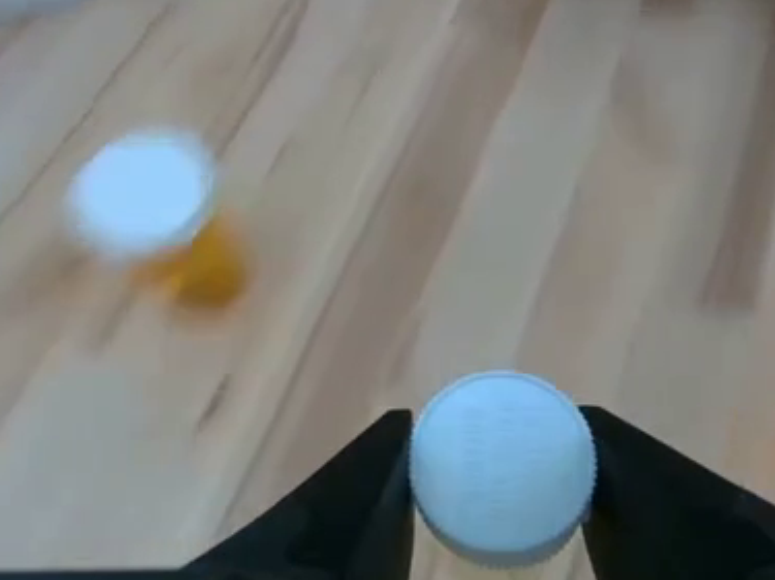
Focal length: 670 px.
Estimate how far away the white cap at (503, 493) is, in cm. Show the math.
Real size: about 2.7 cm
Edges: (503, 372), (503, 566)
Apparent size = 566 - 372 = 194 px
Depth = focal length * real size / apparent size = 670 * 2.7 / 194 = 9.3 cm
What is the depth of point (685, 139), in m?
0.314
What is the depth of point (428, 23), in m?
0.342
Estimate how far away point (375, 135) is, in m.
0.315
